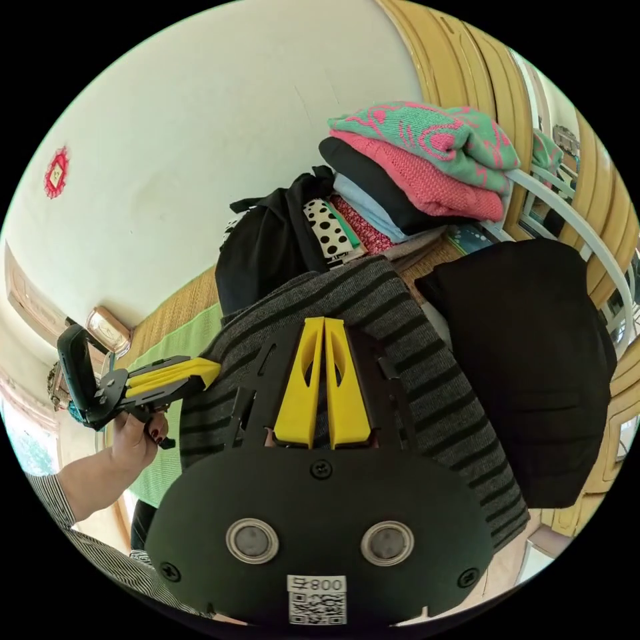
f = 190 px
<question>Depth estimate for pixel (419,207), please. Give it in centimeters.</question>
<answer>16.9cm</answer>
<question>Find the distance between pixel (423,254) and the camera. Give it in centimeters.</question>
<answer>25.5cm</answer>
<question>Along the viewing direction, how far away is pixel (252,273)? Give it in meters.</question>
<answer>0.206m</answer>
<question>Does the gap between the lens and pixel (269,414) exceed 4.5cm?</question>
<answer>yes</answer>
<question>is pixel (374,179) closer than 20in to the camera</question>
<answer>yes</answer>
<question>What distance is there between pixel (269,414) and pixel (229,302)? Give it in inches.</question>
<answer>7.3in</answer>
